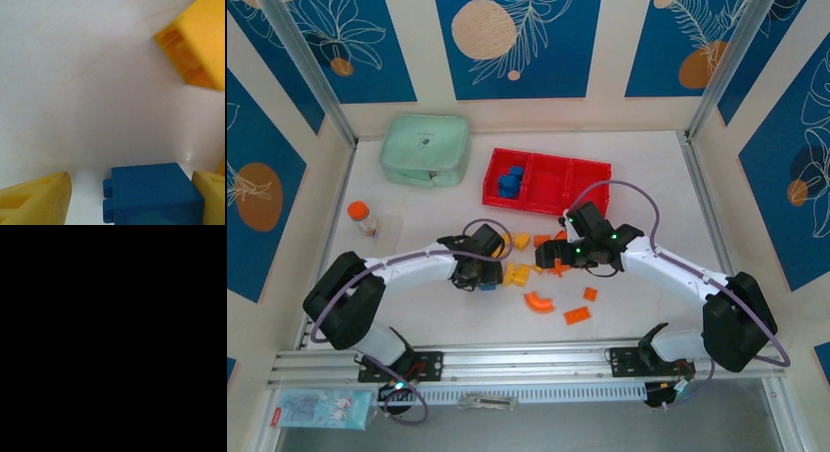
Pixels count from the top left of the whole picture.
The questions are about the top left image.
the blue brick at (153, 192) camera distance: 81mm.
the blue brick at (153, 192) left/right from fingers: Right 10mm.
